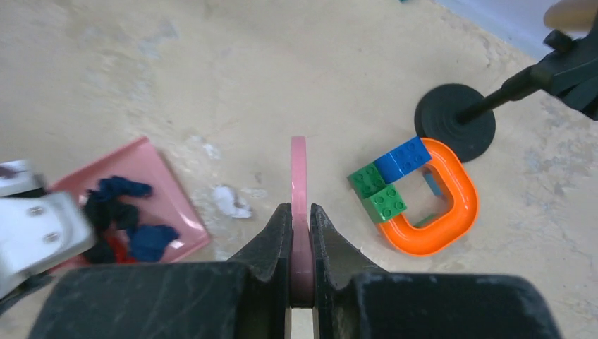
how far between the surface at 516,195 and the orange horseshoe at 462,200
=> 11.0 centimetres
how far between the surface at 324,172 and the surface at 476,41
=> 30.1 centimetres
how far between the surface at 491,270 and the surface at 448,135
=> 18.3 centimetres
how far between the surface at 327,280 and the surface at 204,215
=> 32.7 centimetres
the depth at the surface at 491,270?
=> 39.1 centimetres
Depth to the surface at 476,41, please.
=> 44.4 centimetres
